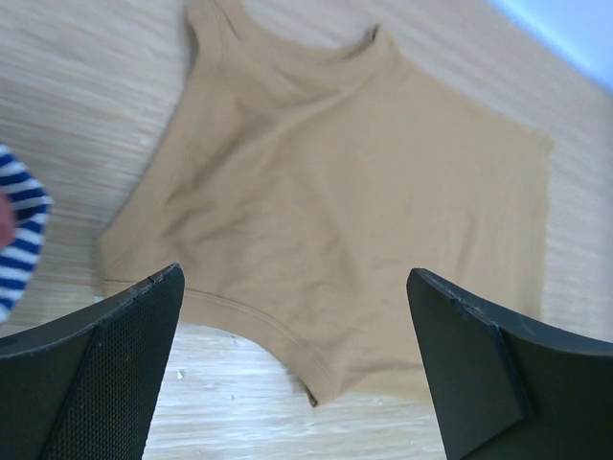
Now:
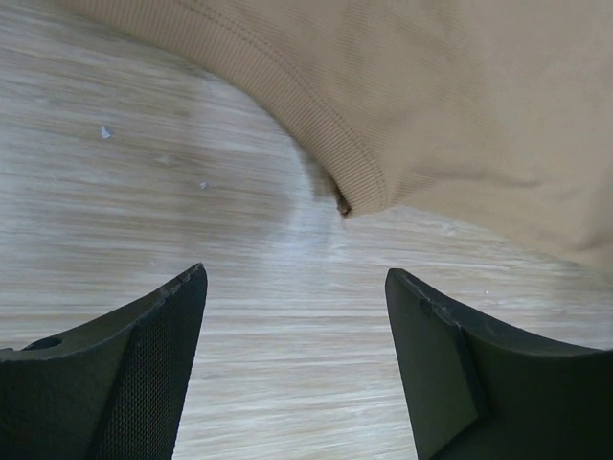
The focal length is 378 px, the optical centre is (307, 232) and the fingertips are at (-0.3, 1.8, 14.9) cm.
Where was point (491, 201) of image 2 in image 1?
[401, 379]
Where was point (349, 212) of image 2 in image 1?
[316, 404]
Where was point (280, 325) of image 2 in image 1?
out of view
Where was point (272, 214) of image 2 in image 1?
[269, 409]
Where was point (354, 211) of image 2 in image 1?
[320, 402]
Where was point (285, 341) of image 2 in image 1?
out of view
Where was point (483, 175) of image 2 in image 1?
[392, 365]
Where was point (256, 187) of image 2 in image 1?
[260, 394]
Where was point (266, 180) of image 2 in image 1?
[265, 388]
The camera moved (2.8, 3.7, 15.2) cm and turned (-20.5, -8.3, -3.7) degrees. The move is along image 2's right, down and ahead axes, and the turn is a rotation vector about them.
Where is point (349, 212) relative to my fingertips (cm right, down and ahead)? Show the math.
In image 1: (316, 404)
Lens distortion: too large to triangulate
Estimated depth: about 18.7 cm
Right of the camera = (x - centre x) * depth / focal length = (349 - 307) * 18.7 / 378 = 2.1 cm
Down from the camera = (y - centre y) * depth / focal length = (212 - 232) * 18.7 / 378 = -1.0 cm
Offset = (right, down, depth) - fingertips = (2.1, -1.0, 18.7) - (-0.3, 1.8, 14.9) = (2.4, -2.8, 3.8) cm
Between the fingers? no
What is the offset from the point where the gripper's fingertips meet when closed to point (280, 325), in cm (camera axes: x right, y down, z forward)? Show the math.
In image 1: out of view, so can't triangulate
Estimated depth: about 21.1 cm
Right of the camera = (x - centre x) * depth / focal length = (280 - 307) * 21.1 / 378 = -1.5 cm
Down from the camera = (y - centre y) * depth / focal length = (325 - 232) * 21.1 / 378 = 5.2 cm
Offset = (right, down, depth) - fingertips = (-1.5, 5.2, 21.1) - (-0.3, 1.8, 14.9) = (-1.2, 3.4, 6.2) cm
Between the fingers? no
